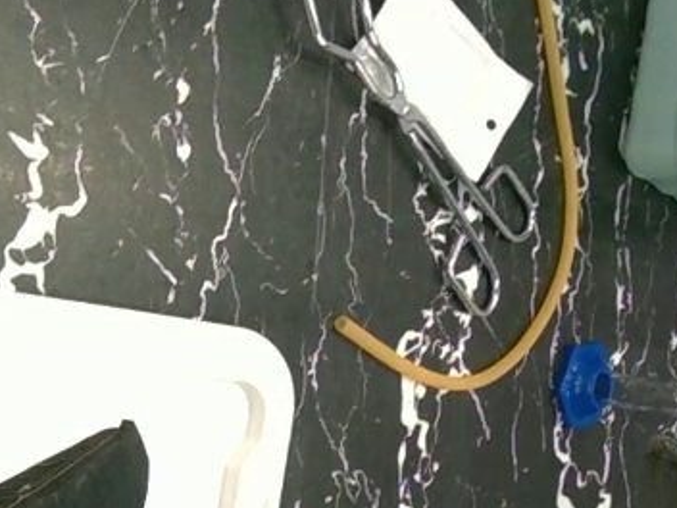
(1) What is the direct line distance between the spot at pixel (577, 412) and the spot at pixel (306, 397), in m?
Solution: Approx. 0.211 m.
(2) Distance of the spot at pixel (256, 281) relative to the spot at pixel (33, 324), in m?
Solution: Approx. 0.096 m.
(3) the depth at the spot at pixel (262, 10), in m?
Solution: Approx. 0.346 m.
